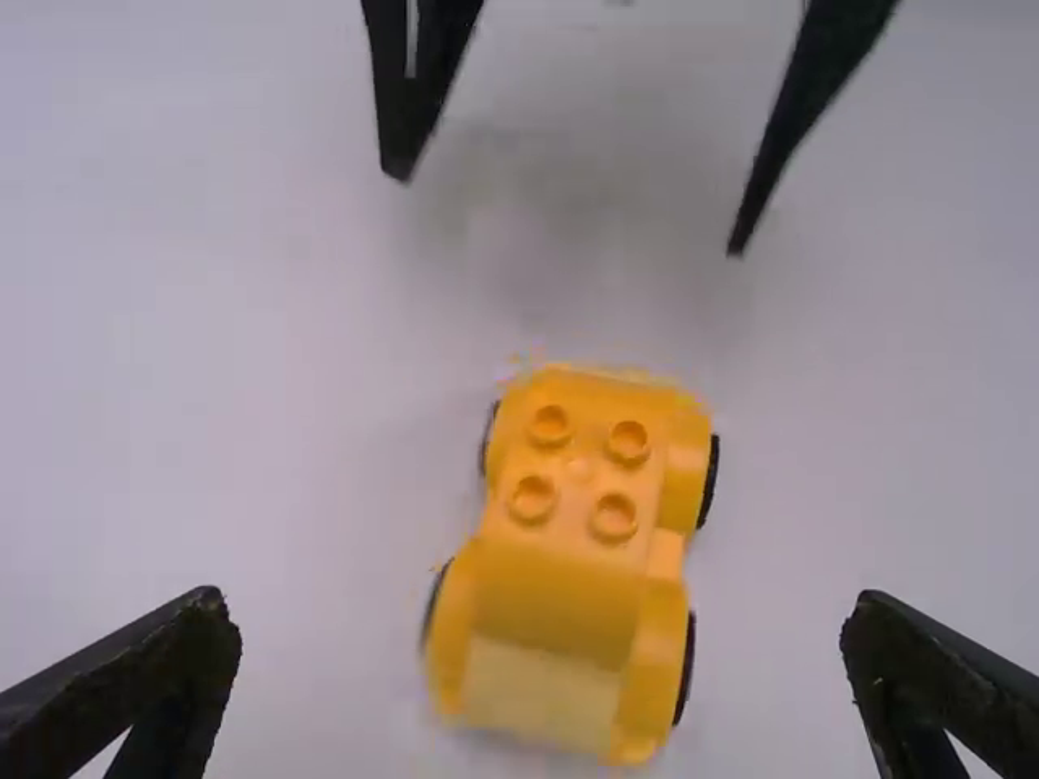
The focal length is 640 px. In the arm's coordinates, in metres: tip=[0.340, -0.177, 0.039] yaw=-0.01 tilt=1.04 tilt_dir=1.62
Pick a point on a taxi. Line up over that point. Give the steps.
Taxi: at (572, 560)
Going straight down, the gripper lands at: (561, 675)
Offset right in the image ≈ 0.005 m
Offset up in the image ≈ 0.019 m
Image right, in the arm's axes = (cos(yaw), sin(yaw)) = (cos(-0.01), sin(-0.01)) = (1.000, -0.010)
Image up, in the arm's axes = (-sin(yaw), cos(yaw)) = (0.010, 1.000)
Move = offset right · image right + offset up · image up = 0.005 · (1.000, -0.010) + 0.019 · (0.010, 1.000) = (0.005, 0.019) m
New position = tip + move = (0.340, -0.177) + (0.005, 0.019) = (0.345, -0.158) m
Length of the move = √(0.005² + 0.019²) = 0.01965 m
Lined up to begin with (within 0.02 m)? 0.01965 < 0.02, so yes
